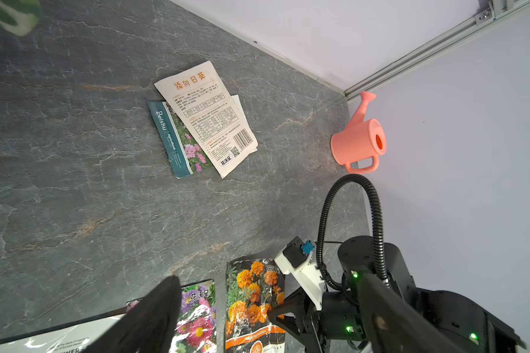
TCP lateral offset to the seed packet seen at <195, 334>: left: 9.9 centimeters
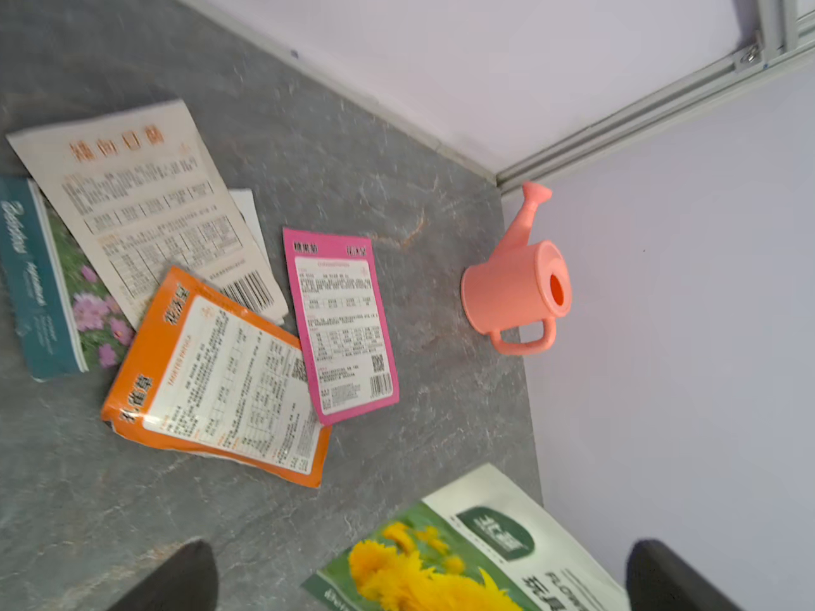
TCP lateral offset to the pink packet seen at <334, 279>: left: 7.9 centimeters
